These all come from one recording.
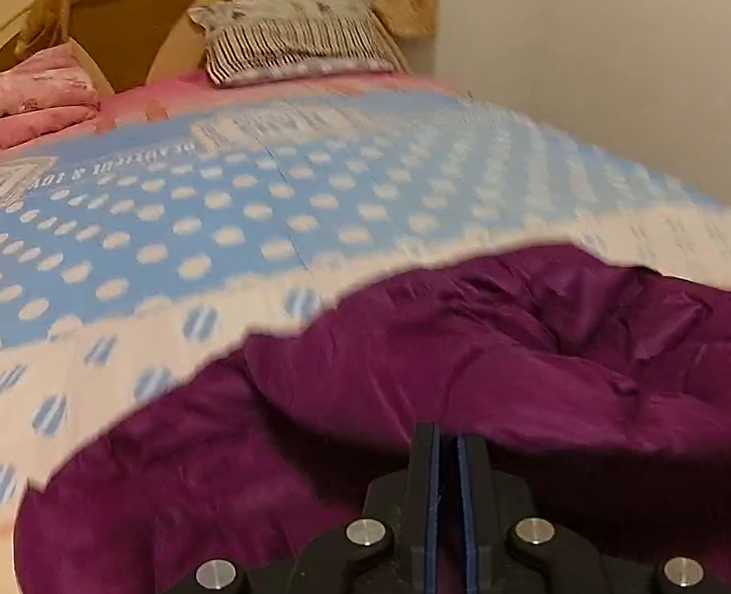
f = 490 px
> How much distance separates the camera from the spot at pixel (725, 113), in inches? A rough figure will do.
42 in from the camera.
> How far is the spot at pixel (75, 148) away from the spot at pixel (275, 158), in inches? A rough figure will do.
I get 19 in.
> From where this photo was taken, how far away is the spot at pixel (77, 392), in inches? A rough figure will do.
Somewhere near 11 in.
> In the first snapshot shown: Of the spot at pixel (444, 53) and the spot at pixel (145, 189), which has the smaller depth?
The spot at pixel (145, 189).
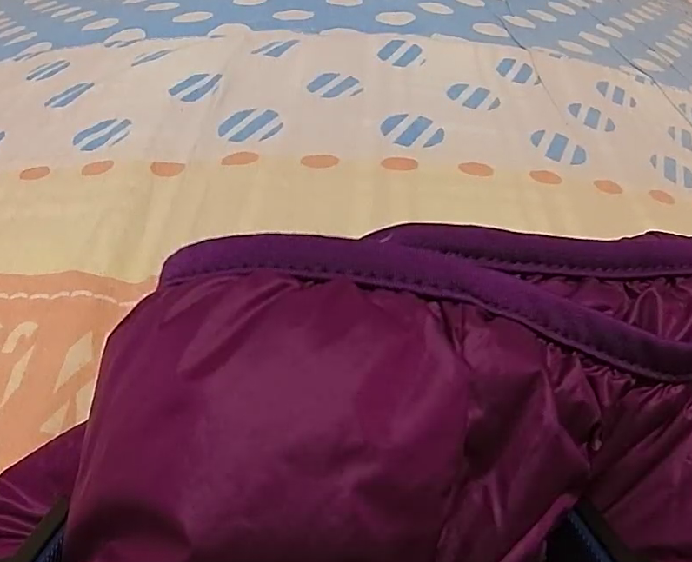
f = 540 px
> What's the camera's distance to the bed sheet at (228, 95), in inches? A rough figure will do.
Approximately 10 in.
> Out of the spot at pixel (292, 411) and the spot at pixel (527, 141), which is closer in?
The spot at pixel (292, 411) is closer to the camera.
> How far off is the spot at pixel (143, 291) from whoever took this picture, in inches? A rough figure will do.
The spot at pixel (143, 291) sits about 6 in away.
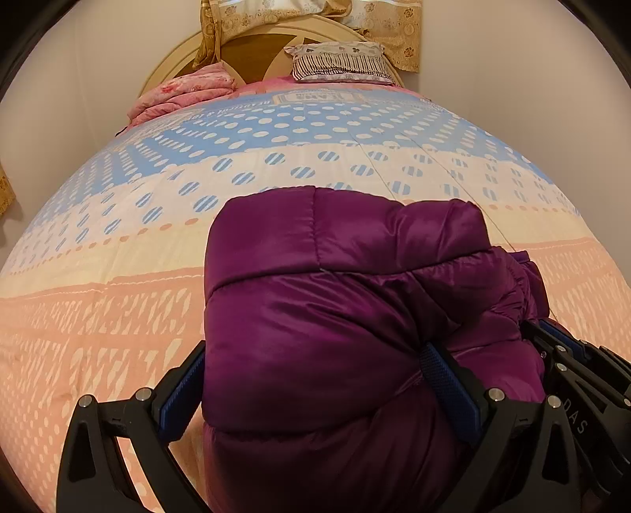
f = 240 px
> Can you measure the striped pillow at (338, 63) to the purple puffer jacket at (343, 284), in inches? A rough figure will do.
roughly 57 in
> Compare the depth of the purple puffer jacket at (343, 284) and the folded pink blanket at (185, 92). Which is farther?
The folded pink blanket lies farther out.
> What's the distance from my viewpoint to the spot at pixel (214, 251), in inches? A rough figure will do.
About 4 in from the camera.
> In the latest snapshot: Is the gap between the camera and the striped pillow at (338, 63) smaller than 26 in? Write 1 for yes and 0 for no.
0
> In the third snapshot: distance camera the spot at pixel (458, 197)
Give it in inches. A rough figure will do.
10 in.
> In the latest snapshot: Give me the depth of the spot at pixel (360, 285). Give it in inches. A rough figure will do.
Depth: 3 in.
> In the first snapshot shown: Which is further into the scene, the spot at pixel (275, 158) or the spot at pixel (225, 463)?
It's the spot at pixel (275, 158).
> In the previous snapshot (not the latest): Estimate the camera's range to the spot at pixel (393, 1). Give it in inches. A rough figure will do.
Depth: 16 in.
